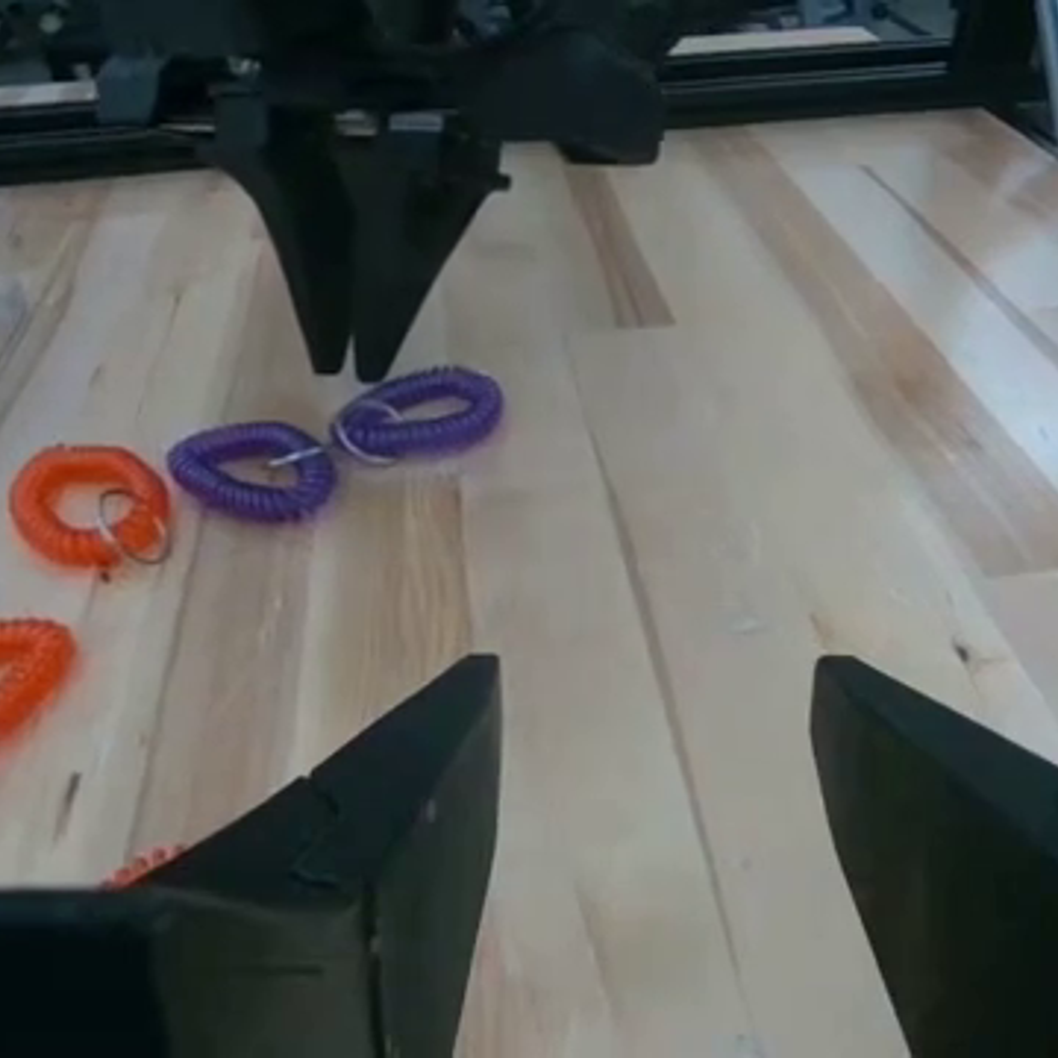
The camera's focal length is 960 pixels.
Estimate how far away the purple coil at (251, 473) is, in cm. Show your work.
Real span ≈ 5.1 cm
Edges: (171, 473), (333, 473)
Apparent span = 333 − 171 = 162 px
Distance = focal length × real span ÷ apparent span = 960 × 5.1 ÷ 162 = 30.2 cm
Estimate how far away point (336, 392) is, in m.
0.350
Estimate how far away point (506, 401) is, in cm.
34.1
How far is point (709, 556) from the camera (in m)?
0.277
